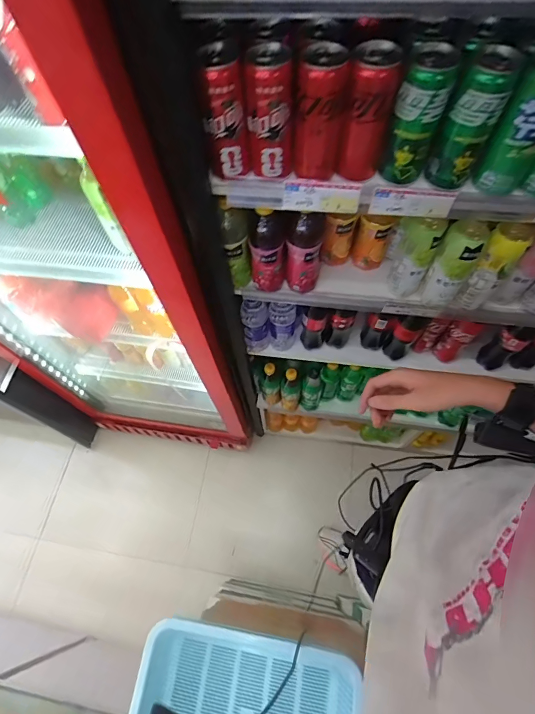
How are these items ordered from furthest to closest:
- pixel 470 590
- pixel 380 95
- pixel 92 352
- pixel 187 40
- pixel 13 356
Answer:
pixel 92 352
pixel 13 356
pixel 380 95
pixel 187 40
pixel 470 590

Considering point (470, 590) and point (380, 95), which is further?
point (380, 95)

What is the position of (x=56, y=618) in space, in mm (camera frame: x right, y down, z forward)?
(-754, 929, 1374)

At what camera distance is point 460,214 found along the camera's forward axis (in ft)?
1.739

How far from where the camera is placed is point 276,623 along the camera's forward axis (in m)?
0.771

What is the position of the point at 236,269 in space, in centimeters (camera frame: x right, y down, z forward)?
(-5.8, -16.3, 70.8)

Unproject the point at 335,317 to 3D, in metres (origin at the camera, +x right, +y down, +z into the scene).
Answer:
(0.152, -0.089, 0.863)

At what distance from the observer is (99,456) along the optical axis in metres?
1.698

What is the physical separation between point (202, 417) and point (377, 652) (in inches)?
45.42

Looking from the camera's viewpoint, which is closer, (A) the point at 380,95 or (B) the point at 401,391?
(A) the point at 380,95

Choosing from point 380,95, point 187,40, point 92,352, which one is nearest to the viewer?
point 187,40

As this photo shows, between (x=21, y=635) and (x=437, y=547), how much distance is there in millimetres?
1660

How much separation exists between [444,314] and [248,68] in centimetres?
53.4

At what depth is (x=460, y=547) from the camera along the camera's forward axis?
41.4 centimetres

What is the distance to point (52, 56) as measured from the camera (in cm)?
32.4

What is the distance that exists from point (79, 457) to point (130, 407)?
432 millimetres

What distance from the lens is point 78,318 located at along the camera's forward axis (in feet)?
2.956

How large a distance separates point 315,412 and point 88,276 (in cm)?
79.5

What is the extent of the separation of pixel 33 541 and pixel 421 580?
1.579 metres

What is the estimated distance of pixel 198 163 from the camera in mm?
509

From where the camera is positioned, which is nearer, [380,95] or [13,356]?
[380,95]

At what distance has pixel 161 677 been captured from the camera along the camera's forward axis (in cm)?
58.6

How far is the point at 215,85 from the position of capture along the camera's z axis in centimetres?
43.5
